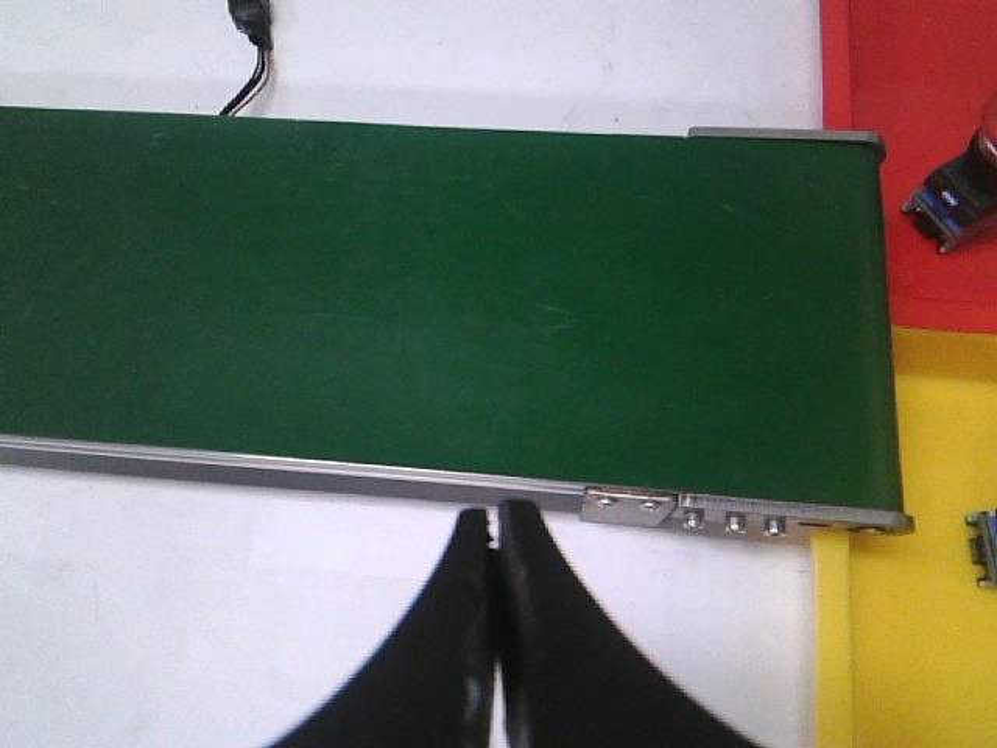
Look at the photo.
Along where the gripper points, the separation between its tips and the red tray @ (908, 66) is 34.3 centimetres.
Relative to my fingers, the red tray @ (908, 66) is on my right.
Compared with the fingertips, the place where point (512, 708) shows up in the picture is lower.
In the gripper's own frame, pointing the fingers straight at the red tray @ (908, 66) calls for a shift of 21.5 centimetres to the right and 7.1 centimetres up.
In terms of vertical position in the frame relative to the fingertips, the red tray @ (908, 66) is further up.
